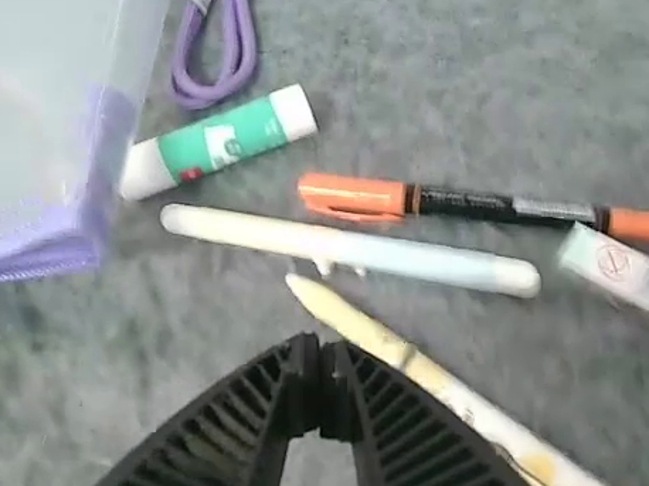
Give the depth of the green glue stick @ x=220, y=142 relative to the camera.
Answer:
Roughly 0.247 m
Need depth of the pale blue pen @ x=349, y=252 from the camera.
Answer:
Roughly 0.228 m
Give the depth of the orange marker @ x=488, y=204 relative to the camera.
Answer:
Roughly 0.226 m
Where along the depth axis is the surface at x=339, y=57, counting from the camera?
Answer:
Roughly 0.273 m
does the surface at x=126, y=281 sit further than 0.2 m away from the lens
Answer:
Yes
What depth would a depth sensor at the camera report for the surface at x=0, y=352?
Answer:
Roughly 0.261 m
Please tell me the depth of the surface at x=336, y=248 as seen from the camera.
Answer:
Roughly 0.229 m
